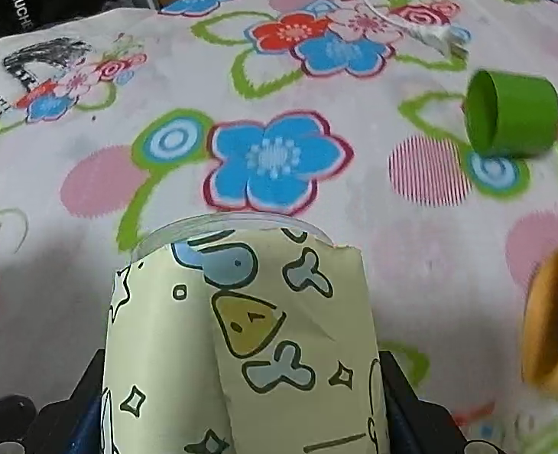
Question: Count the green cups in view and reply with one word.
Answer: One

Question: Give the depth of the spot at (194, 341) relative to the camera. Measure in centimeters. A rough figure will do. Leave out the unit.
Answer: 8

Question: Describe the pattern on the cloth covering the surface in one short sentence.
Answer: The white cloth is printed with colourful flowers, green leaf outlines and pink circles.

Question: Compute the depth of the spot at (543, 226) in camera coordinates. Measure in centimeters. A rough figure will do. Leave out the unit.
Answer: 24

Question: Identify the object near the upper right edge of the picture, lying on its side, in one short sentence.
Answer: It is a green cup.

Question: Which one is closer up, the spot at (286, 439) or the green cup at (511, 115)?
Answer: spot at (286, 439)

